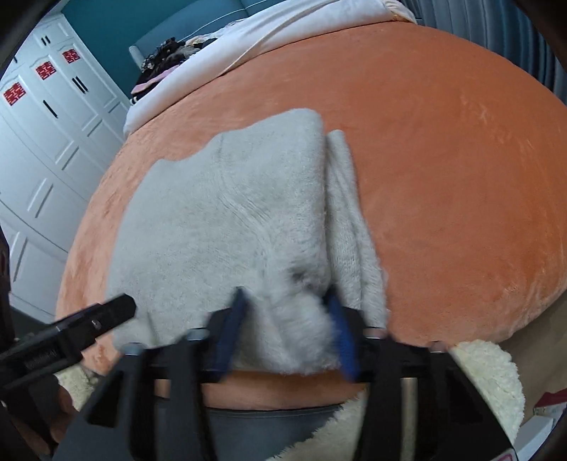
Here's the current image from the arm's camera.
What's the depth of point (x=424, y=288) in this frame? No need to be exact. 13 cm
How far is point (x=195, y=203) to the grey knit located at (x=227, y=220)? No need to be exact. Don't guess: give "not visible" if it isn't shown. 4 cm
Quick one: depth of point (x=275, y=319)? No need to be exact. 10 cm
